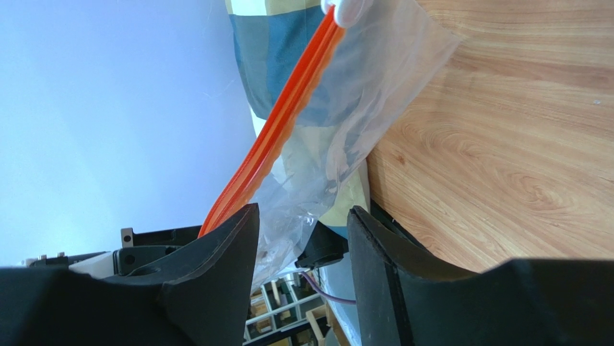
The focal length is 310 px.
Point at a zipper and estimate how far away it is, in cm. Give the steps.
Position in the image: (280, 123)
Edge pixels: (266, 121), (290, 135)
Span in pixels = sqrt((290 - 266)^2 + (135 - 121)^2) = 28 px
True span ≈ 1.2 cm
Distance from the camera = focal length * true span / span in pixels = 310 * 1.2 / 28 = 13.3 cm
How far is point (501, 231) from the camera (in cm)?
31.3
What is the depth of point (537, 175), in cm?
26.2
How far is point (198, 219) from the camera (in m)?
0.832
